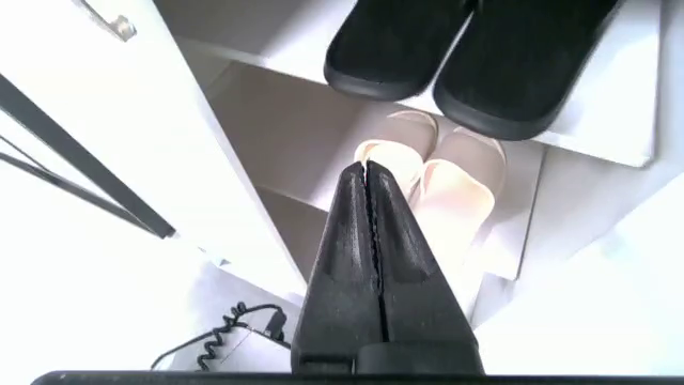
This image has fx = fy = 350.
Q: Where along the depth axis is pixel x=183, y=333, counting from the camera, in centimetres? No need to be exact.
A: 75 cm, roughly.
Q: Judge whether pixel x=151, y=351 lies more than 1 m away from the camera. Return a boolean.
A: False
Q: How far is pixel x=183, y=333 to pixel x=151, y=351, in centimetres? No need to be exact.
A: The distance is about 8 cm.
